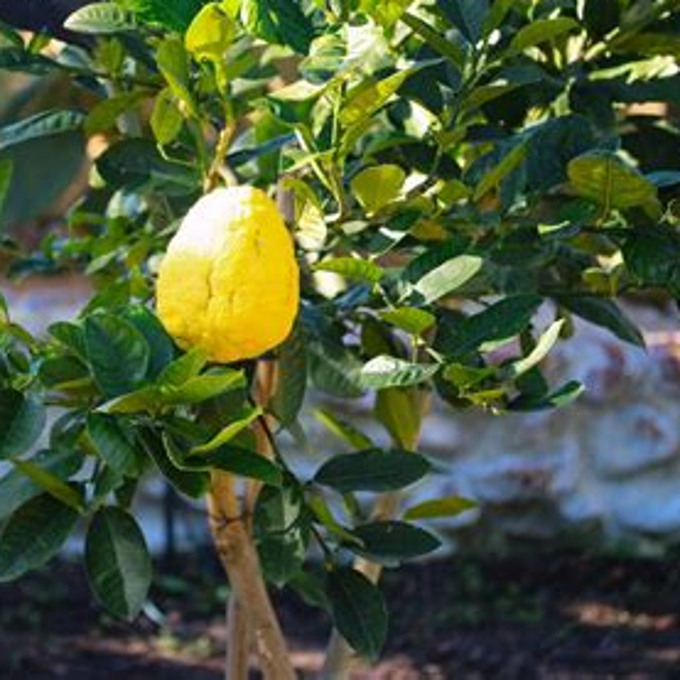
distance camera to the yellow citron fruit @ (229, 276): 1.94 m
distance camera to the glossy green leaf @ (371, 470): 2.17 m
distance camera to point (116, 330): 1.92 m
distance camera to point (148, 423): 1.94 m
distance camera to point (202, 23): 1.92 m
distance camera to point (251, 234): 1.94 m
